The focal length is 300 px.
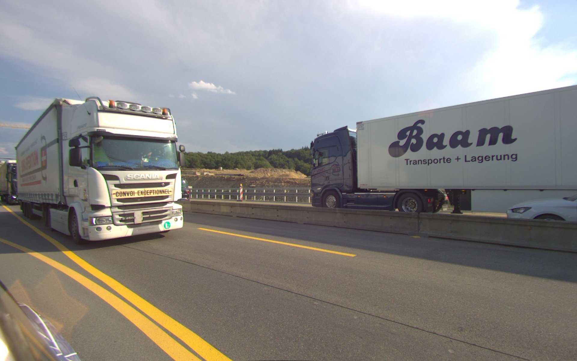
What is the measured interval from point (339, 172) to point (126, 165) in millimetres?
9058

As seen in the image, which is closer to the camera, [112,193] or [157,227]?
[112,193]

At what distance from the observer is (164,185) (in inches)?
333

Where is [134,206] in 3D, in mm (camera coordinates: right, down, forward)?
(-3976, 705, 7959)

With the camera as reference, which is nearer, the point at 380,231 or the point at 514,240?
the point at 514,240

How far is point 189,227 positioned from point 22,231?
20.2 ft

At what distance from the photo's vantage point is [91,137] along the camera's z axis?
740 centimetres

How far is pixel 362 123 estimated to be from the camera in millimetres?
13092

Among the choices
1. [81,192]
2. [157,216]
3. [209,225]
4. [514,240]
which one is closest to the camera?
[514,240]

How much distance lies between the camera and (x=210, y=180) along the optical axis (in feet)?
161

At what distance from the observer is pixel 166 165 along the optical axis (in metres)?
8.81

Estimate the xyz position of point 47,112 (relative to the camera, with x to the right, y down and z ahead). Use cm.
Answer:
(-769, -211, 973)

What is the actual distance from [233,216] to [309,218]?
4.32 metres

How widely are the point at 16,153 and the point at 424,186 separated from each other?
2278 centimetres

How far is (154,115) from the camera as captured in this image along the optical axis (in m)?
8.42

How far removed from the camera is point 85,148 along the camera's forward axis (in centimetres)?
754

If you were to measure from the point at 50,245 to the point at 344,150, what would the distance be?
11.2 metres

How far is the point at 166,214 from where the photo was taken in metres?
8.51

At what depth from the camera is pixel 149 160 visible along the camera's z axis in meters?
8.37

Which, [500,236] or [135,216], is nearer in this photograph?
[500,236]

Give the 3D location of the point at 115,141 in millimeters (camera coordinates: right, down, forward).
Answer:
(-5293, -1143, 9408)

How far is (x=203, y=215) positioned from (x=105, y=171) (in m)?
7.63

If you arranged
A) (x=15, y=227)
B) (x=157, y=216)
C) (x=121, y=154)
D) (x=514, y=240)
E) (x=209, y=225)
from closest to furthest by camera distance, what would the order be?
(x=514, y=240), (x=157, y=216), (x=121, y=154), (x=209, y=225), (x=15, y=227)
